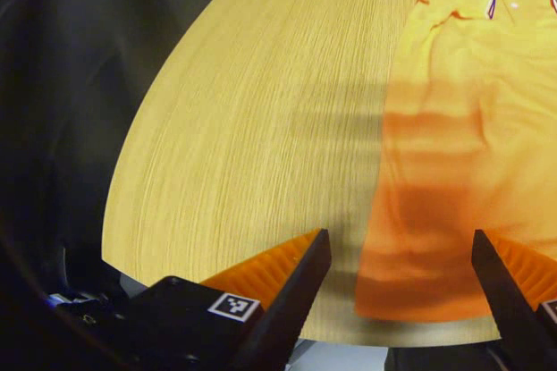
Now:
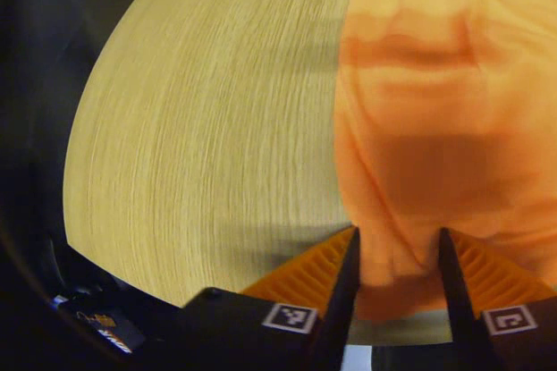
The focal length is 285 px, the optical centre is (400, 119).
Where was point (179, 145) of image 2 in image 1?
[244, 191]
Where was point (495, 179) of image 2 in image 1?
[497, 226]
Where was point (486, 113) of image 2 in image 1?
[493, 178]
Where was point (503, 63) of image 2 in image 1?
[508, 140]
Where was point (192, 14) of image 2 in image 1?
[245, 73]
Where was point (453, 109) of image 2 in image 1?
[469, 175]
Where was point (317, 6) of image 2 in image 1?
[362, 83]
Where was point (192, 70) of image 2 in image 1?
[252, 127]
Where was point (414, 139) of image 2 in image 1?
[439, 197]
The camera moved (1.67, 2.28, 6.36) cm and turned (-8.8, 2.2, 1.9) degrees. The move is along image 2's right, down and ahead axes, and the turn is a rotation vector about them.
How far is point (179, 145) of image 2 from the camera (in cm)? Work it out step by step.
Same point in image 1: (244, 191)
Lens distortion: too large to triangulate
Depth ~ 16.9 cm
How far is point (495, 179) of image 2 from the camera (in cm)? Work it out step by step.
Same point in image 1: (497, 226)
Lens distortion: too large to triangulate
Depth ~ 15.6 cm
